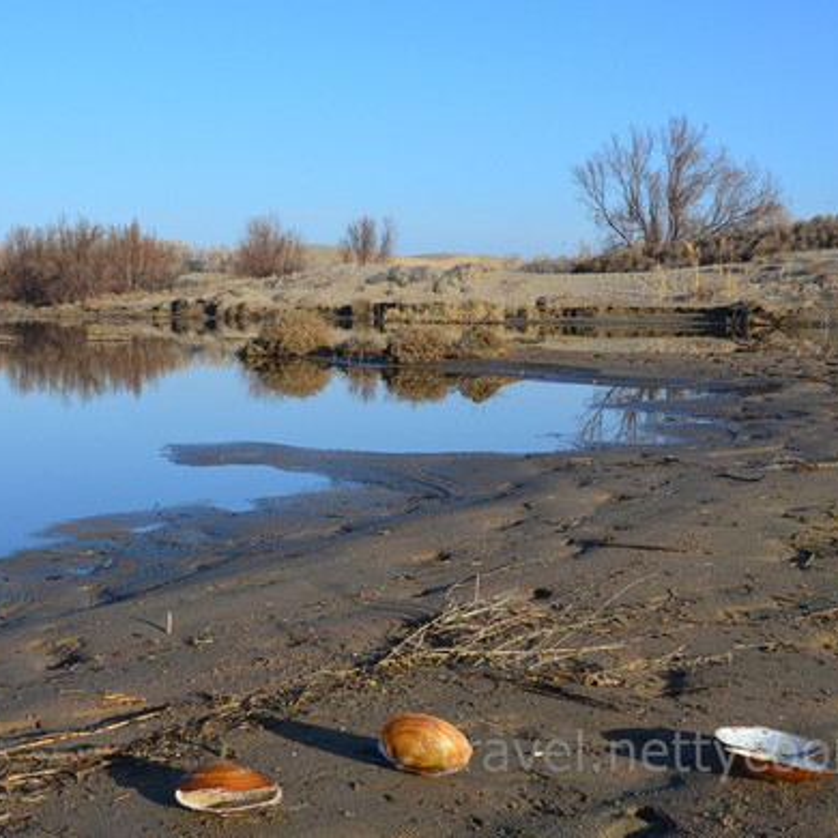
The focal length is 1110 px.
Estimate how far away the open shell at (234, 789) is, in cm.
281.4
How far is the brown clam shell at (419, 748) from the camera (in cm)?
303.3
